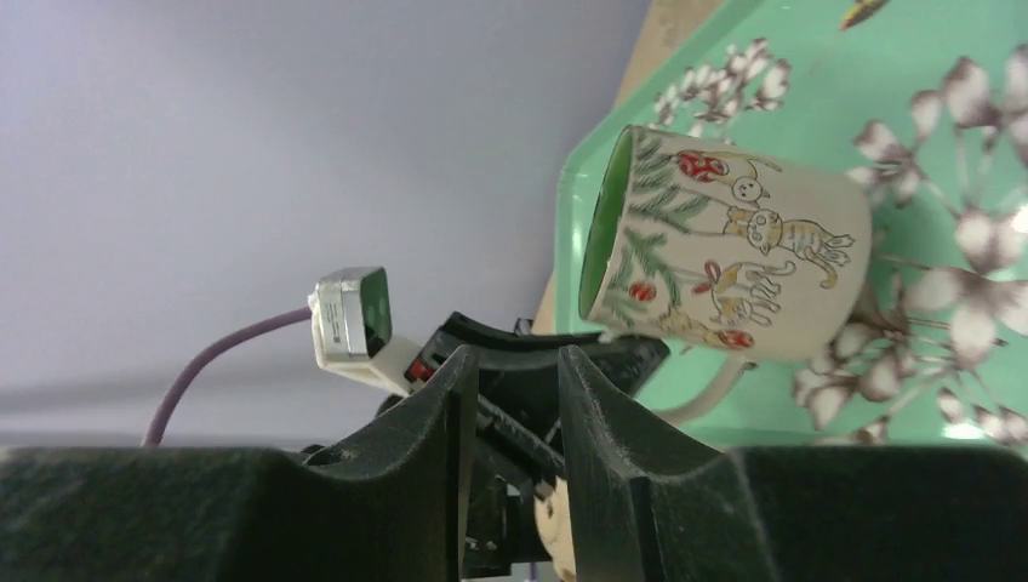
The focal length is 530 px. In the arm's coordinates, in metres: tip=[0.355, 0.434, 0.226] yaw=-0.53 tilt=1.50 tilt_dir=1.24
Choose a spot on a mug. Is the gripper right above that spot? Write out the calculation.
Mug: pixel (726, 257)
Where the gripper would land: (981, 413)
Gap right in the image ≈ -0.017 m
Gap up in the image ≈ 0.062 m
Image right, in the arm's axes = (cos(yaw), sin(yaw)) = (cos(-0.53), sin(-0.53)) = (0.863, -0.506)
Image up, in the arm's axes = (-sin(yaw), cos(yaw)) = (0.506, 0.863)
Move = gap right * image right + gap up * image up = -0.017 * (0.863, -0.506) + 0.062 * (0.506, 0.863) = (0.017, 0.062) m
New position = tip + move = (0.355, 0.434) + (0.017, 0.062) = (0.372, 0.496) m
Length of the move = sqrt(0.017^2 + 0.062^2) = 0.064 m
Lined up (within 0.02 m)? 0.064 >= 0.02, so no
